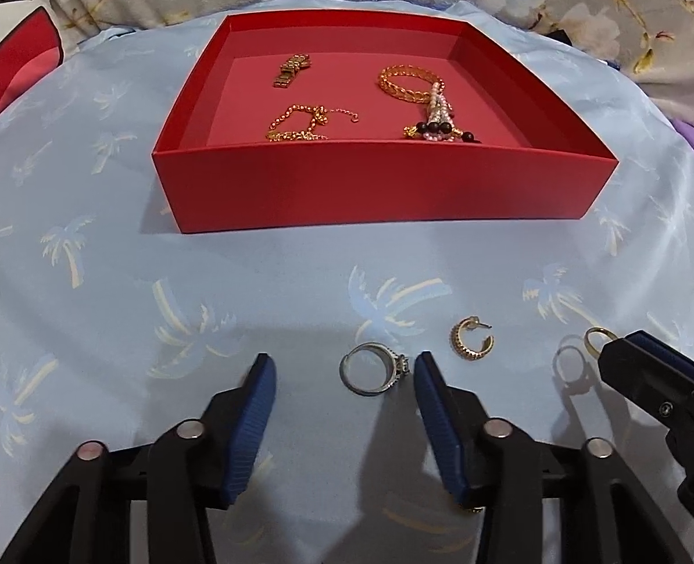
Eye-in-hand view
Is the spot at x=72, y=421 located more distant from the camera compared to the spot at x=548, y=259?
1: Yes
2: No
2
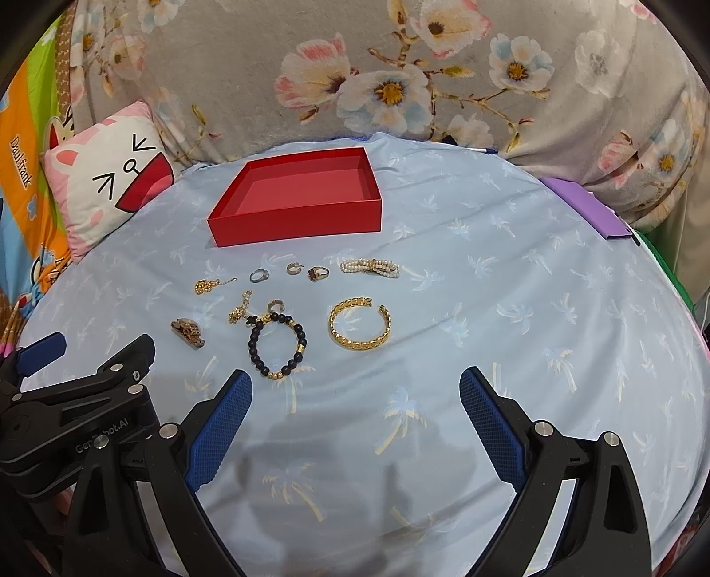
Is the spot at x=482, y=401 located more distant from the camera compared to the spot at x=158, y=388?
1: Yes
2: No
2
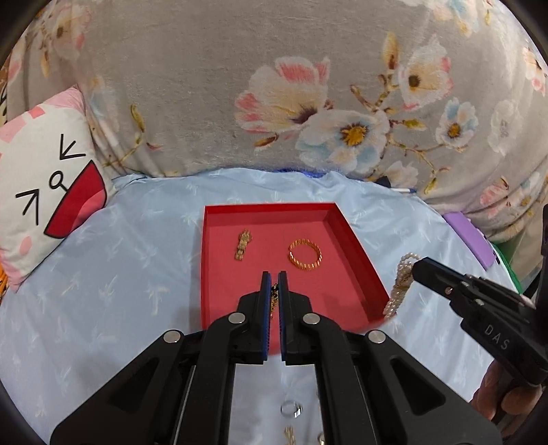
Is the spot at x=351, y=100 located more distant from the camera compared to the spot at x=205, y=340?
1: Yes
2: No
1
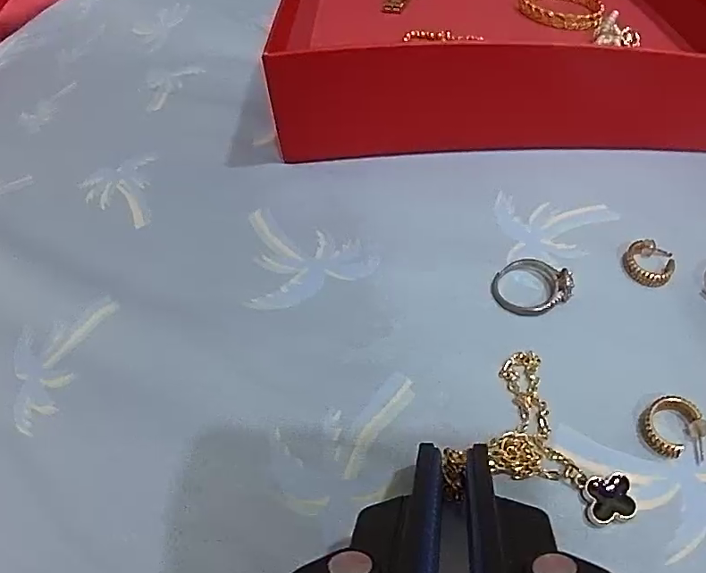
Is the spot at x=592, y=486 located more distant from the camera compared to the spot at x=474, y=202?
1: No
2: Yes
1
